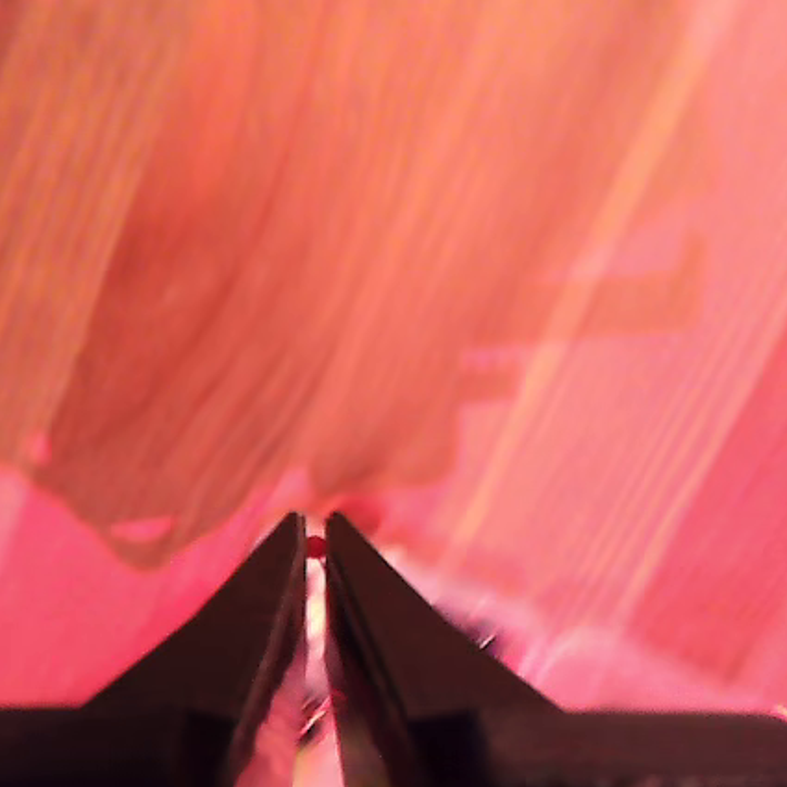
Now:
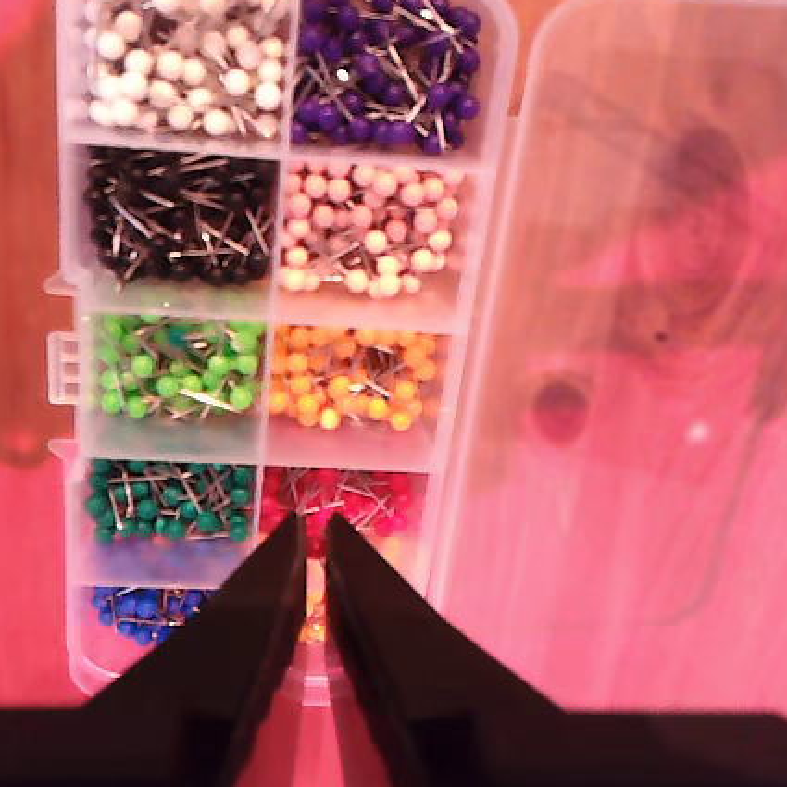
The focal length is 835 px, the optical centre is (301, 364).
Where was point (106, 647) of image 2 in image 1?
out of view
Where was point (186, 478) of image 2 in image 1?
out of view
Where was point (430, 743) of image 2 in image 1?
on the gripper
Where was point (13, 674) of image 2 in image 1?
out of view
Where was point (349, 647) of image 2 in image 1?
on the gripper
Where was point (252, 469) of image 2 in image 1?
out of view
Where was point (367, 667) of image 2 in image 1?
on the gripper
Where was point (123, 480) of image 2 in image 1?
out of view
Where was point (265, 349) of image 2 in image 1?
out of view
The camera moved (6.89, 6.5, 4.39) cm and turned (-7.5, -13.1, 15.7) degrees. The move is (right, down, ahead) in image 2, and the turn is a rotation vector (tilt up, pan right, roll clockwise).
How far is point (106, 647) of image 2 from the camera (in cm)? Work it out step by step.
Match in image 1: out of view, so can't triangulate
Depth ~ 15.6 cm
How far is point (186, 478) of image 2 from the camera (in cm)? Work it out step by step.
Match in image 1: out of view, so can't triangulate
Depth ~ 15.0 cm
